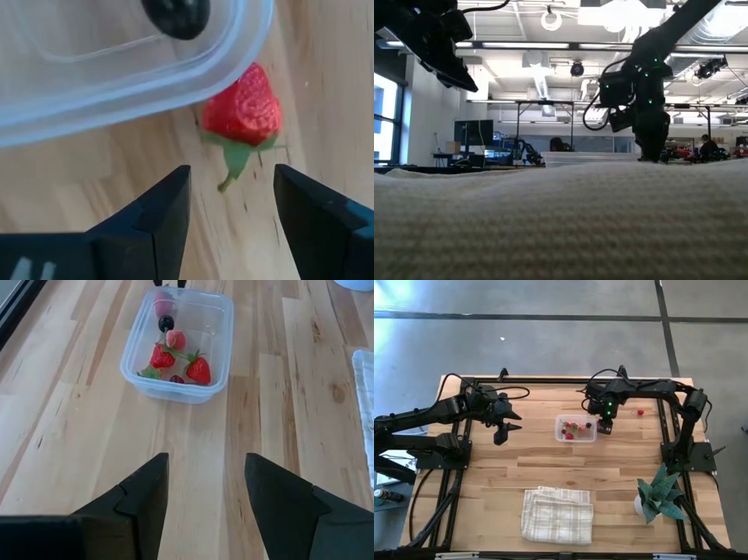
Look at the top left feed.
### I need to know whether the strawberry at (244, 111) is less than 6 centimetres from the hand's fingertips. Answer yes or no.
Yes.

